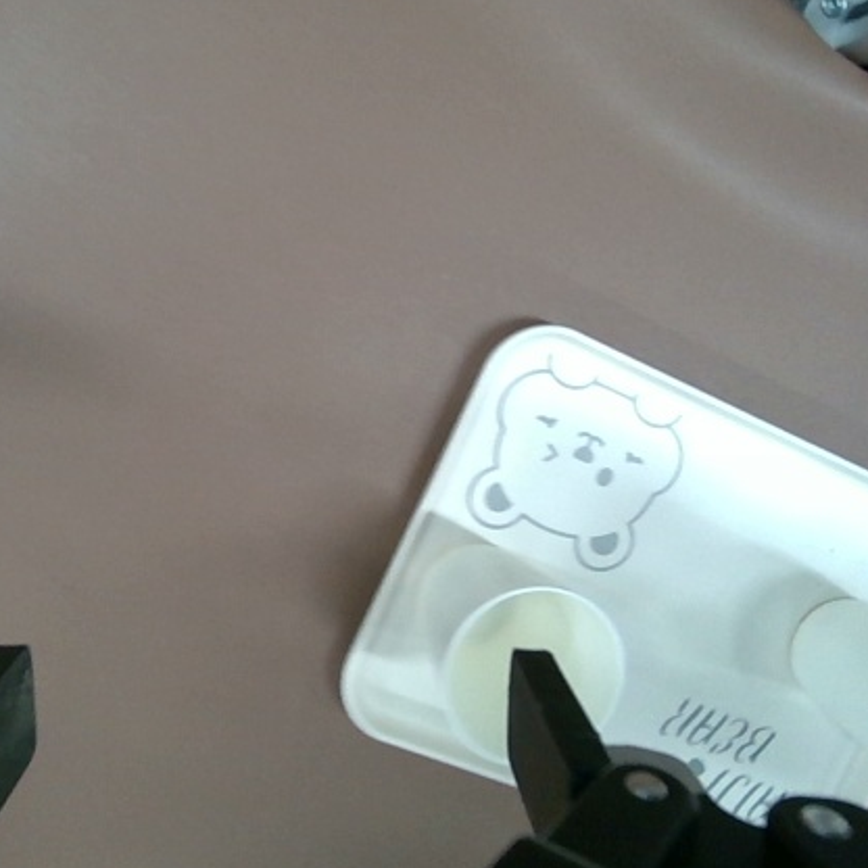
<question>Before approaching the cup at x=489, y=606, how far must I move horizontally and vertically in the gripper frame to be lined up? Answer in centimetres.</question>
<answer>7.5 cm right, then 3.5 cm down.</answer>
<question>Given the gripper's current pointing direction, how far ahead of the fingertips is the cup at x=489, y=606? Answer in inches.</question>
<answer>5.7 in.</answer>
